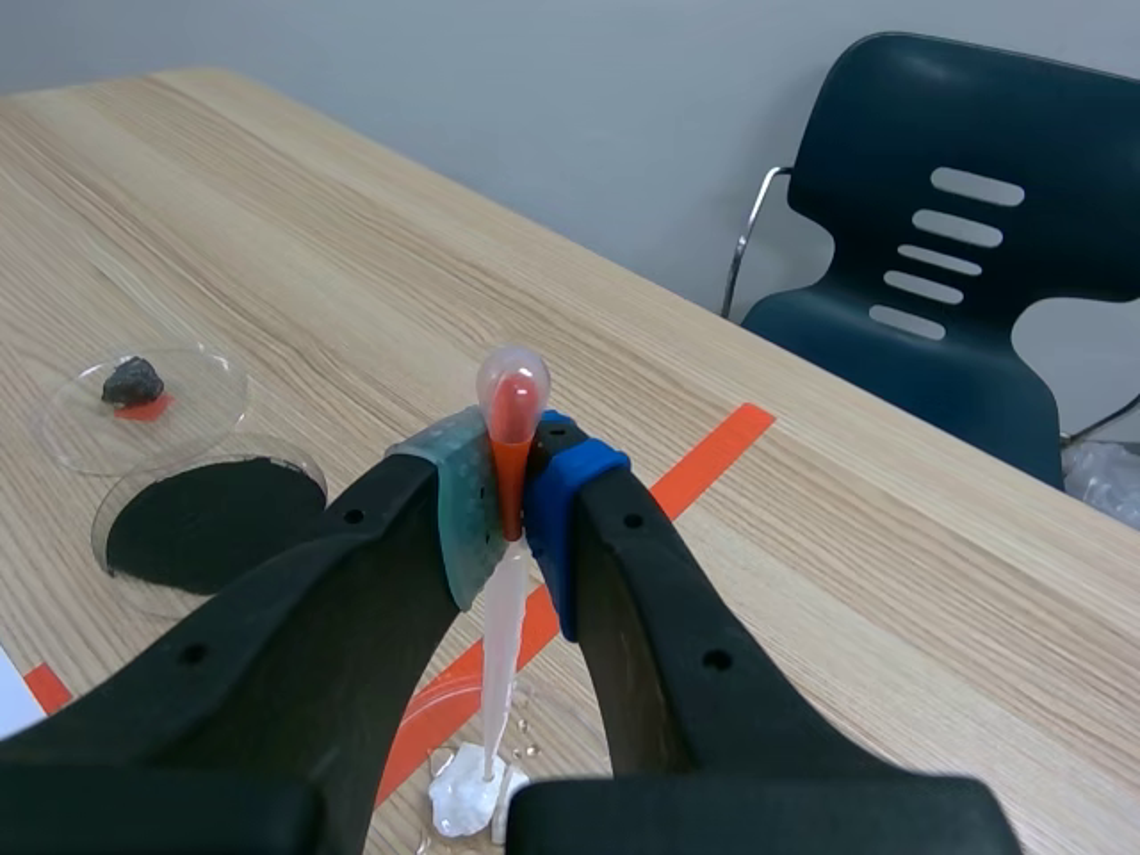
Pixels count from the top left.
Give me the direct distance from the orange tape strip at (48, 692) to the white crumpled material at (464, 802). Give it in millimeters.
Between the orange tape strip at (48, 692) and the white crumpled material at (464, 802), the distance is 151 mm.
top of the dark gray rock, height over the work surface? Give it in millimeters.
Measured up from the work surface, the highest point of the dark gray rock is at 21 mm.
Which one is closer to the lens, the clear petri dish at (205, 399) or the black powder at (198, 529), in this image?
Between the clear petri dish at (205, 399) and the black powder at (198, 529), the one closer to the camera is the black powder.
